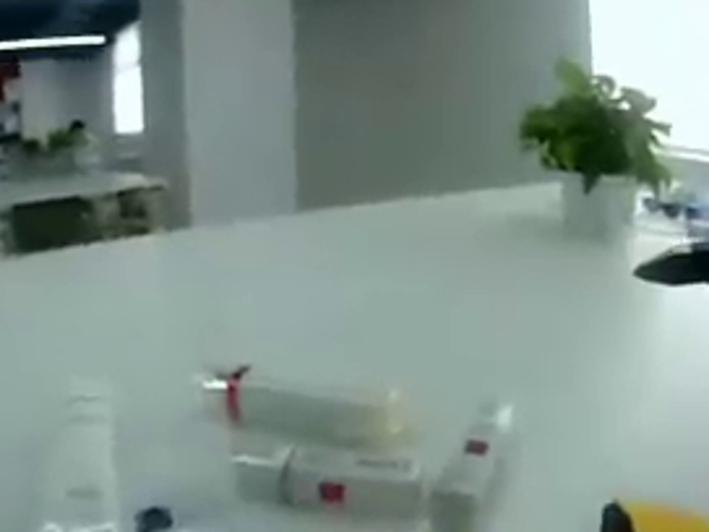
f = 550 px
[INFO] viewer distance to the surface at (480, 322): 62.1 centimetres
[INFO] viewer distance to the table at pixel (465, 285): 75.7 centimetres
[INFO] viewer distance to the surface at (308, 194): 410.2 centimetres
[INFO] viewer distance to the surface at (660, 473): 32.2 centimetres
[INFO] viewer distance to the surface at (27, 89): 419.7 centimetres
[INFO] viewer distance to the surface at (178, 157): 286.9 centimetres
